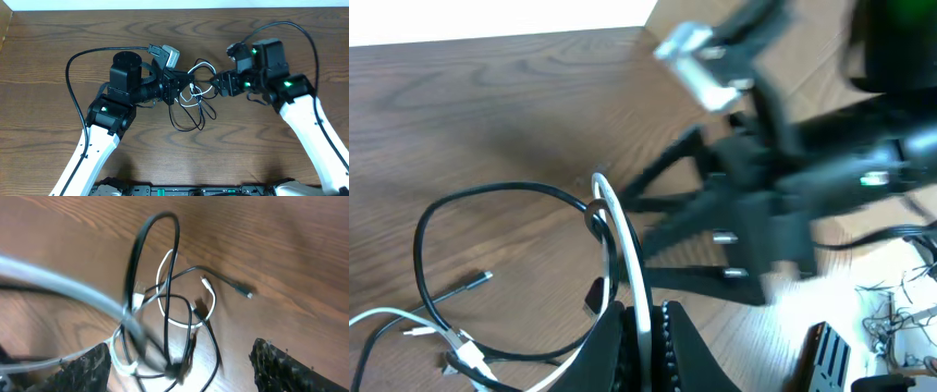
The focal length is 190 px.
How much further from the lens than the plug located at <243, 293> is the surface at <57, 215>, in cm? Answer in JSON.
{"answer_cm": 21.3}

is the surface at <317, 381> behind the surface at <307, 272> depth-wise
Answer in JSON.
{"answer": false}

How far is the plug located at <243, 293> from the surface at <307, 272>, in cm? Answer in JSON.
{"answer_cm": 9.1}

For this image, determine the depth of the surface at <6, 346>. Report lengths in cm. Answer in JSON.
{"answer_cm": 48.9}

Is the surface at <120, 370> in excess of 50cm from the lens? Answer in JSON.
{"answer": false}

